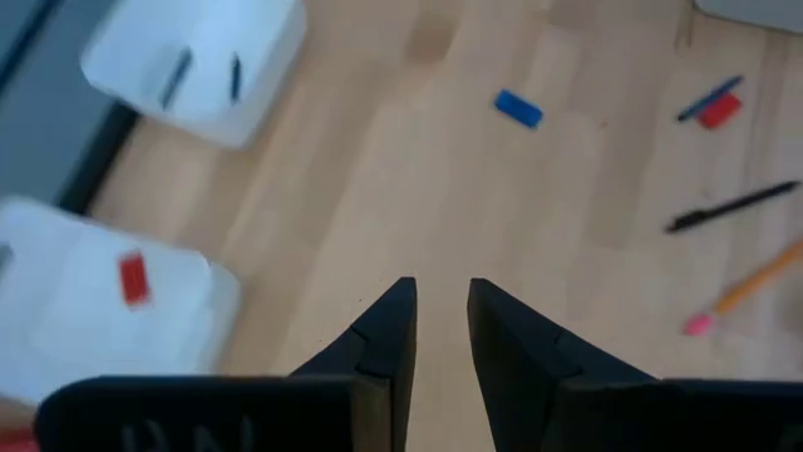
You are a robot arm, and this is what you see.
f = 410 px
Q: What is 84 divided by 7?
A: 84 divided by 7 is 12.
Q: Figure out whether the red eraser near <133, 279> lies left or right of the hand.
A: That's left.
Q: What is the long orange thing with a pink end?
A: A pencil with an eraser
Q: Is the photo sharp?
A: No, it is rather blurry.
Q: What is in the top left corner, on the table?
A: It is a white plastic bin with a couple of dark, thin items in it.
